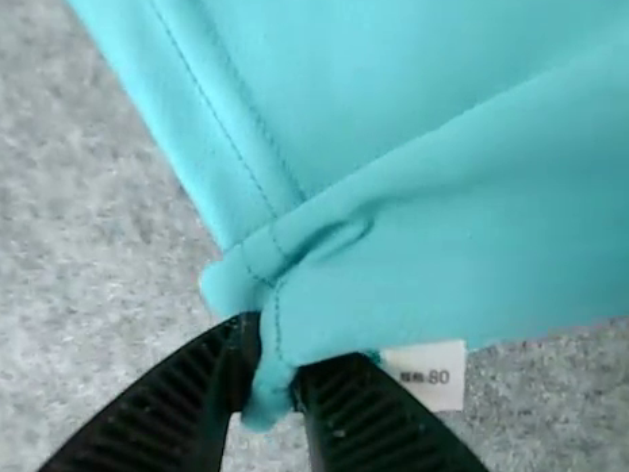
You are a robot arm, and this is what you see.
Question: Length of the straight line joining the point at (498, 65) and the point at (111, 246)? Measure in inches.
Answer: My estimate is 3.4 in.

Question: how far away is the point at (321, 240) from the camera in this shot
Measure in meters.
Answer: That's 0.123 m.

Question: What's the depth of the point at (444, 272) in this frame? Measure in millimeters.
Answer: Around 124 mm.

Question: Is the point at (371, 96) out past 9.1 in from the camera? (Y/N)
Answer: N

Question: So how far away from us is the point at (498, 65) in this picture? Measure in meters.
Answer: Around 0.114 m.

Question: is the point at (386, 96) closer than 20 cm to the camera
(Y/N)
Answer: Y

